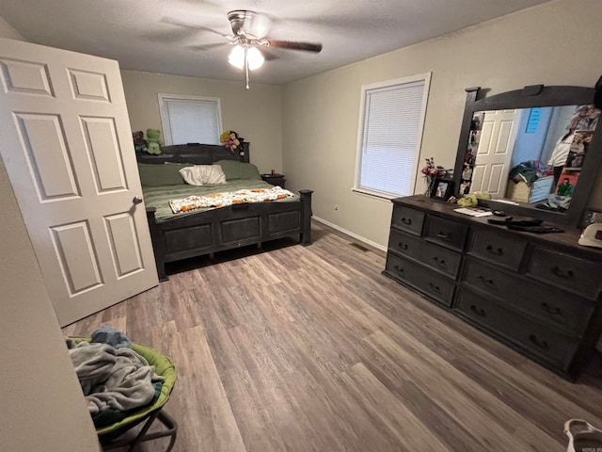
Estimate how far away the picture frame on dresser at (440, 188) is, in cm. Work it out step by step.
Opposite edges: (431, 189), (453, 189)
Real size ~ 22.7 cm
Size in the image = 453 - 431 = 22 px
Focal length ~ 270 px
Depth = focal length * real size / size in the image = 270 * 22.7 / 22 = 278.6 cm
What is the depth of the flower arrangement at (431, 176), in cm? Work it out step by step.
Opposite edges: (445, 169), (424, 193)
Real size ~ 33.5 cm
Size in the image = sqrt((445 - 424)**2 + (193 - 169)**2) = 32 px
Depth = focal length * real size / size in the image = 270 * 33.5 / 32 = 282.7 cm
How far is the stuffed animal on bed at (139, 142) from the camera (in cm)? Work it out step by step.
Opposite edges: (138, 130), (142, 152)
Real size ~ 34.1 cm
Size in the image = sqrt((142 - 138)**2 + (152 - 130)**2) = 22 px
Depth = focal length * real size / size in the image = 270 * 34.1 / 22 = 418.5 cm
